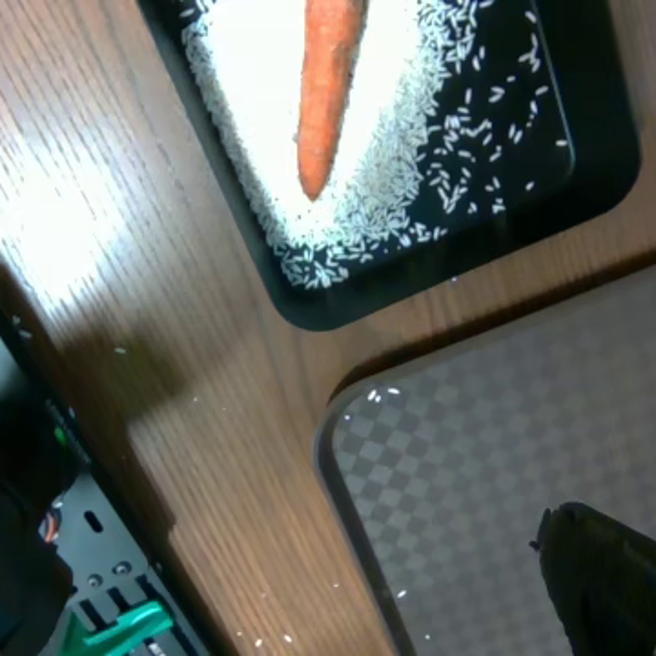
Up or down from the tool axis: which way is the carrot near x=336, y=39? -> up
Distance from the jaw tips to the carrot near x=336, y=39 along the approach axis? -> 8.9 in
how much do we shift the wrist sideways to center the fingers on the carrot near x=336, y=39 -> 1.3 in to the right
